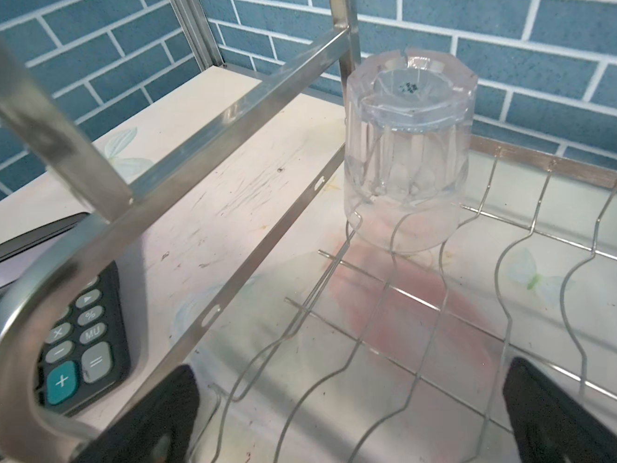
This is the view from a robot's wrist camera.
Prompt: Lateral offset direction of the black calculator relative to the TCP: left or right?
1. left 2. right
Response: 1

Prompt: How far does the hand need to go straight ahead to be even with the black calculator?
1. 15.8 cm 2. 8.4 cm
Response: 2

